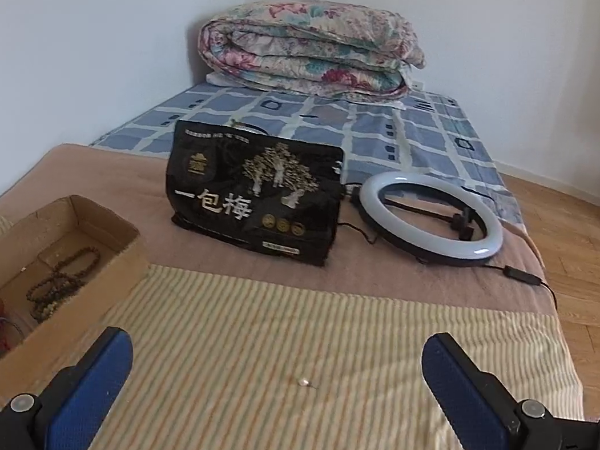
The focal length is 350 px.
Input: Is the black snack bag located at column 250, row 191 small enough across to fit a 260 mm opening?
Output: yes
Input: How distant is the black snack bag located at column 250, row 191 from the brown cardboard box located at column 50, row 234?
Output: 294 mm
